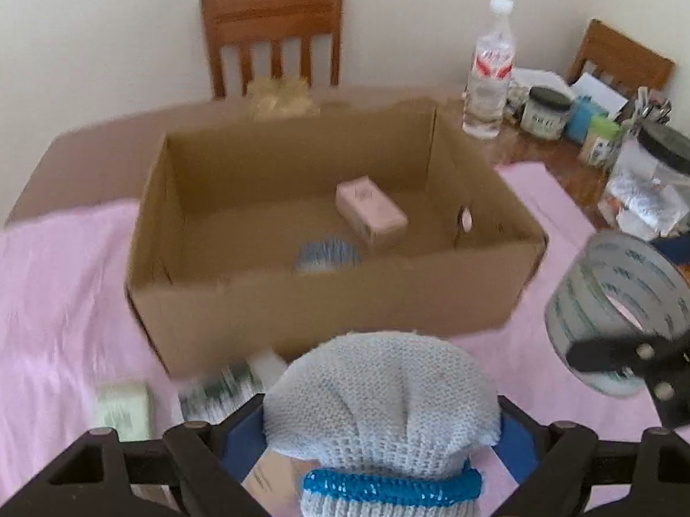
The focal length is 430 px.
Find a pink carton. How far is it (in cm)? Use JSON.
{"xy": [371, 211], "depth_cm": 42.0}
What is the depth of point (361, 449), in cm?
11.6
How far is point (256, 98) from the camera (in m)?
0.53
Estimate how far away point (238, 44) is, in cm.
93.7
